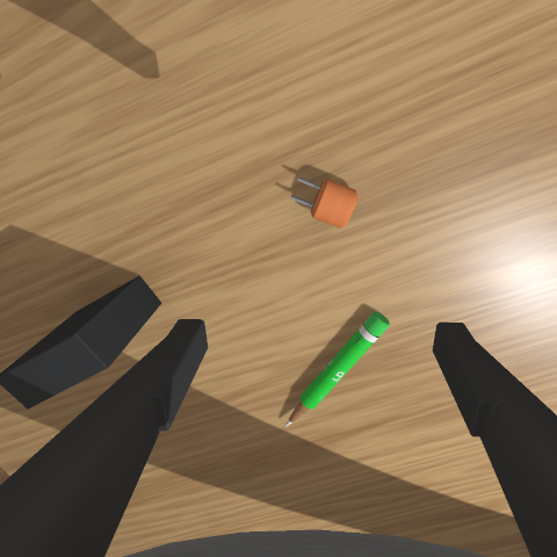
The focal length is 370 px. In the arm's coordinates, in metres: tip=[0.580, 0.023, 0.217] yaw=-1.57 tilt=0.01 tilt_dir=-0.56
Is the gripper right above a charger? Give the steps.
Charger: pixel (331, 202)
Where the gripper would land: (319, 220)
Offset right in the picture ≈ 0.008 m
Offset up in the picture ≈ 0.014 m
Picture right, in the arm's axes = (cos(yaw), sin(yaw)) = (cos(-1.57), sin(-1.57)) = (0.001, -1.000)
Picture up, in the arm's axes = (-sin(yaw), cos(yaw)) = (1.000, 0.001)
Move = offset right × picture right + offset up × picture up = 0.008 × (0.001, -1.000) + 0.014 × (1.000, 0.001) = (0.014, -0.008) m
Target = tip + move = (0.580, 0.023) + (0.014, -0.008) = (0.594, 0.015) m
Distance to move = √(0.014² + (-0.008)²) = 0.016 m
Lined up (within 0.02 m)? 0.016 < 0.02, so yes
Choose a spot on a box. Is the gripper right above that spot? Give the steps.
Box: pixel (80, 345)
Where the gripper would land: (319, 220)
Offset right in the picture ≈ -0.135 m
Offset up in the picture ≈ -0.055 m
Picture right, in the arm's axes = (cos(yaw), sin(yaw)) = (cos(-1.57), sin(-1.57)) = (0.001, -1.000)
Picture up, in the arm's axes = (-sin(yaw), cos(yaw)) = (1.000, 0.001)
Move = offset right × picture right + offset up × picture up = -0.135 × (0.001, -1.000) + (-0.055) × (1.000, 0.001) = (-0.055, 0.135) m
Target = tip + move = (0.580, 0.023) + (-0.055, 0.135) = (0.525, 0.158) m
Distance to move = √((-0.055)² + 0.135²) = 0.146 m
Lined up (within 0.02 m)? 0.146 ≥ 0.02, so no
